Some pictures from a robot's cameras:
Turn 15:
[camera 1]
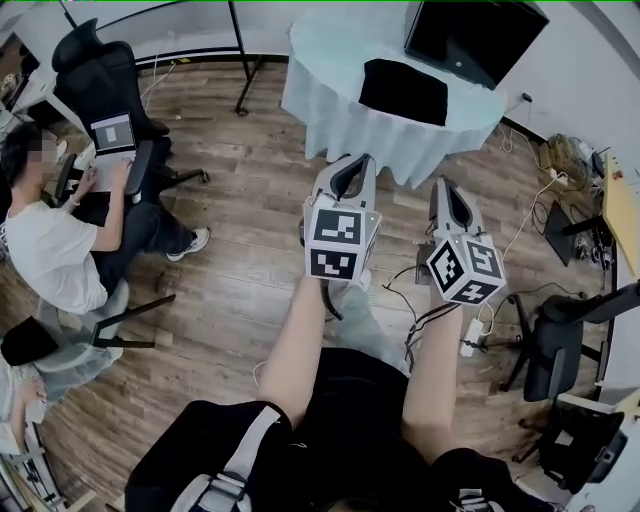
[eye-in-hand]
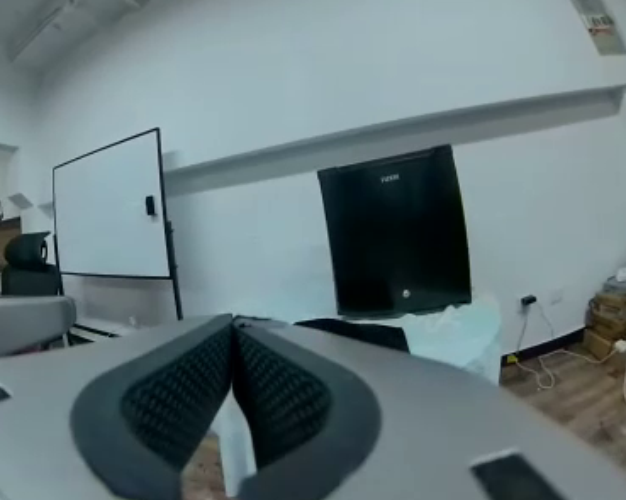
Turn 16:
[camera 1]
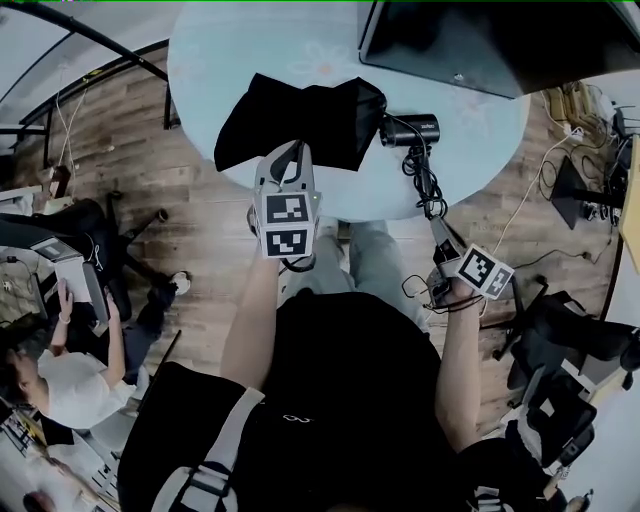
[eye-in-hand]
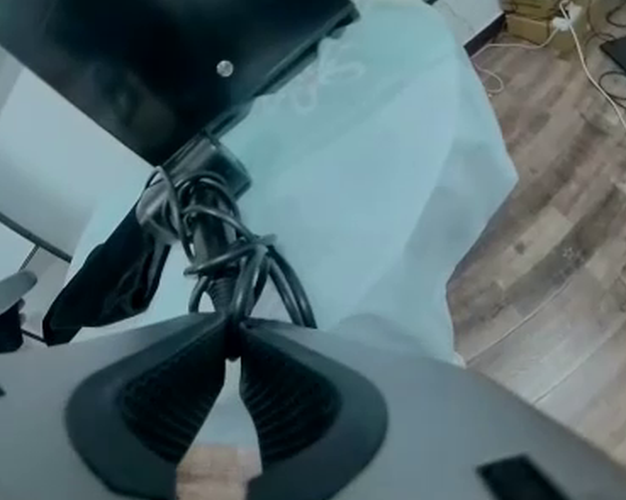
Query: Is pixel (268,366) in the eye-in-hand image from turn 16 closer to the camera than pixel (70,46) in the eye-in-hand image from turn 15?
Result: Yep
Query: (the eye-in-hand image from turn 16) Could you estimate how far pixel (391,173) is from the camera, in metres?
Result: Approximately 0.18 m
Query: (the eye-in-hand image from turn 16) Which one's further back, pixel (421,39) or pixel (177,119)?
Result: Pixel (177,119)
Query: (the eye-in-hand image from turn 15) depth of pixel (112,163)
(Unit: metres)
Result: Approximately 1.22 m
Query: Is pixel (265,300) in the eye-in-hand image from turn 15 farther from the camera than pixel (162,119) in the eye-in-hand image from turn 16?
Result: Yep
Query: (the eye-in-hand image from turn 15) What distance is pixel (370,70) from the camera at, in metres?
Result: Approximately 1.15 m
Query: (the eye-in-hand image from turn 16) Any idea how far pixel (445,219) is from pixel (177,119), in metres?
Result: Approximately 0.34 m
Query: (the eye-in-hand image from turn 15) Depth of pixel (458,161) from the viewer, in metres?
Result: Approximately 1.31 m
